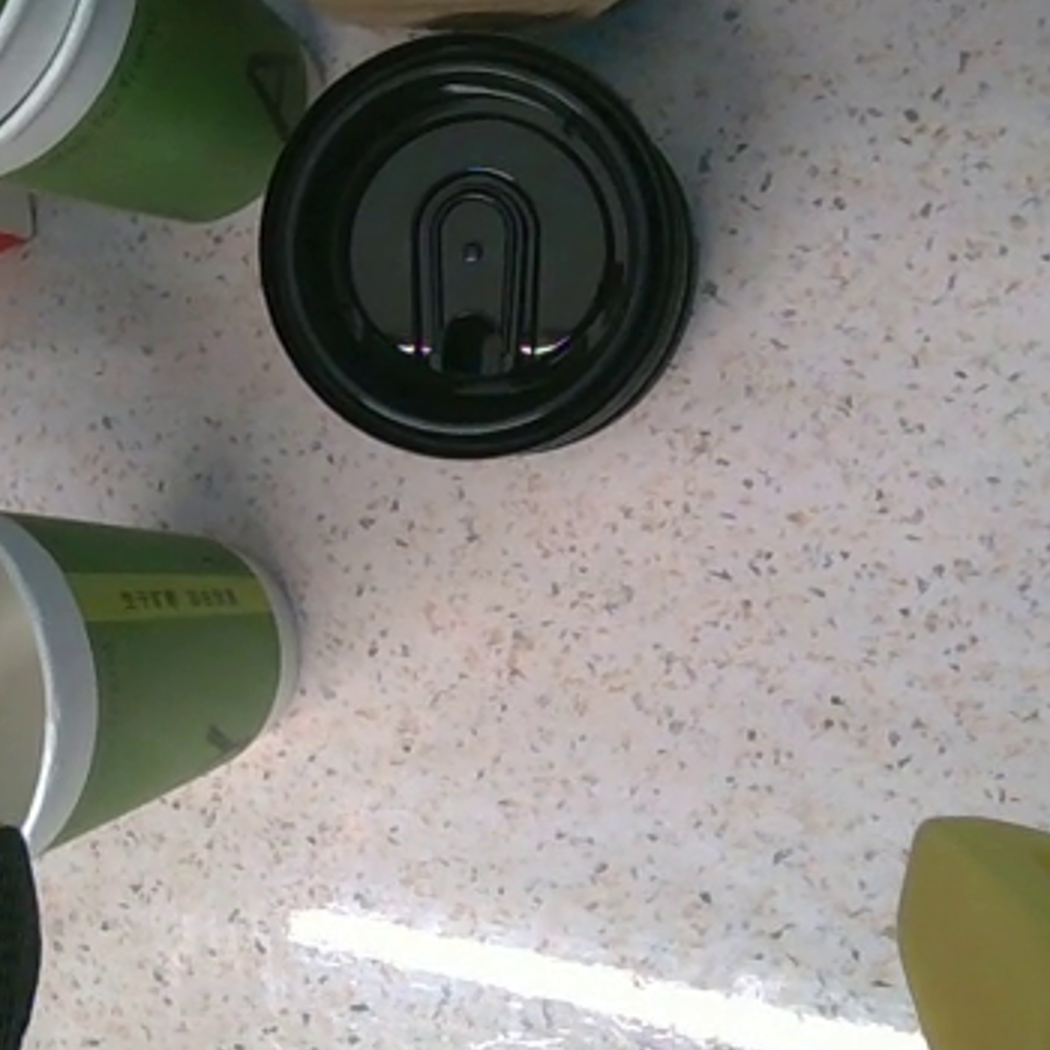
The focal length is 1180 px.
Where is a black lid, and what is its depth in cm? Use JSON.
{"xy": [481, 256], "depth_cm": 26.4}
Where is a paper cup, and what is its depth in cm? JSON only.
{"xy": [1, 76], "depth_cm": 22.8}
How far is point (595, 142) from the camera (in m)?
0.246
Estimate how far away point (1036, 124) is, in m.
0.254
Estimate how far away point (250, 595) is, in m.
0.306
